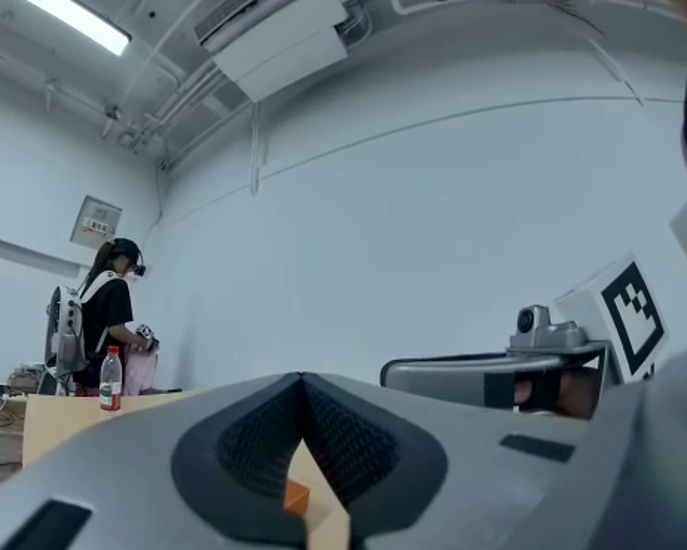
Q: I'd like to know how much farther the spot at pixel <350, 82> is than the spot at pixel <503, 196> from where the camera is.
A. 27 cm
B. 8 cm
C. 14 cm
D. 52 cm
A: D. 52 cm
Q: I'd like to know how much farther the spot at pixel <335, 341> is than the spot at pixel <463, 280> from where the camera is.
A. 21 cm
B. 14 cm
C. 9 cm
D. 6 cm
A: B. 14 cm
Q: I'd like to know how much farther the spot at pixel <179, 191> is than the spot at pixel <310, 133> from where the camera is.
A. 34 cm
B. 65 cm
A: B. 65 cm
Q: Judging from the image, how far is the spot at pixel <335, 341> from the spot at pixel <179, 191>?
A. 126 cm
B. 248 cm
C. 64 cm
D. 488 cm
A: B. 248 cm
Q: Distance of the spot at pixel <375, 150> from the lens?
A. 64 cm
B. 118 cm
A: B. 118 cm
Q: If you stretched a string from the spot at pixel <310, 133> straight to the spot at pixel <350, 82>, how long would it be?
A. 54 cm
B. 19 cm
C. 26 cm
D. 38 cm
A: A. 54 cm
Q: In three-dimensional space, how far apart are the spot at pixel <463, 280> and the spot at pixel <503, 196>?
A. 66 cm
B. 41 cm
A: B. 41 cm
